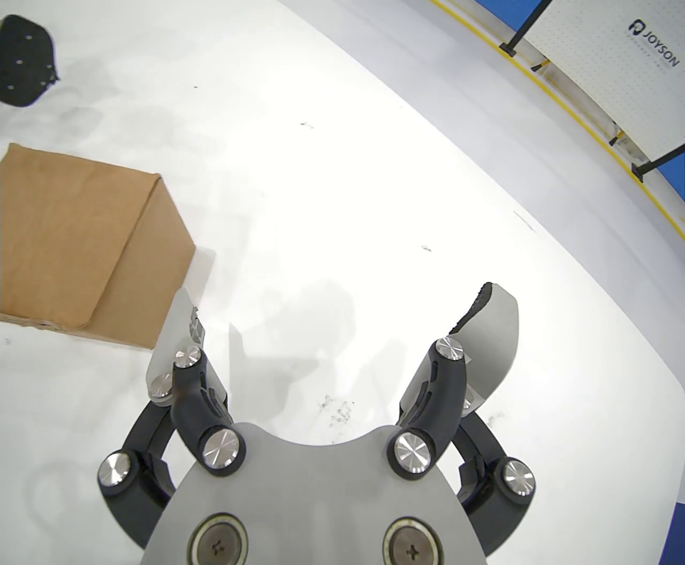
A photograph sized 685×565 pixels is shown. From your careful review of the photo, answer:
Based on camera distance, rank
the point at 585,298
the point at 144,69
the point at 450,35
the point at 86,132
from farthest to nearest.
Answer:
the point at 450,35
the point at 585,298
the point at 144,69
the point at 86,132

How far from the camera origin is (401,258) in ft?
0.80

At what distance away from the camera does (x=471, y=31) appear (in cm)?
174.9

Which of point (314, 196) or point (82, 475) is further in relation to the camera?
point (314, 196)

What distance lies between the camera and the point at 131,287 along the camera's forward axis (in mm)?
128

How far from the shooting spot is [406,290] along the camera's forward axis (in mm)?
235

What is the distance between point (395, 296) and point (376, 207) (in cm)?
9.0

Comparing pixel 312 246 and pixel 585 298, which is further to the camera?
pixel 585 298

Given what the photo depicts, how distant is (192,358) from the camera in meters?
0.09

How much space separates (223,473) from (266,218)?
0.20 meters

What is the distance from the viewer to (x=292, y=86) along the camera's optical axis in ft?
0.93

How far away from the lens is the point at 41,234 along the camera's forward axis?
4.32 inches

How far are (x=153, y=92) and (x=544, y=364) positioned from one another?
45.6 centimetres

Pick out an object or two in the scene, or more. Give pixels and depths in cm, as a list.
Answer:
- carton [81, 240]: 11.2 cm

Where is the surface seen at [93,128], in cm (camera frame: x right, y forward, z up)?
(-19.8, 21.7, 12.4)

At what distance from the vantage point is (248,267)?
20.9 cm

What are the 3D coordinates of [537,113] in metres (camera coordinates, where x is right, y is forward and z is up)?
(1.377, 1.612, 1.048)

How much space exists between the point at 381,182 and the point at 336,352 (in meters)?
0.17
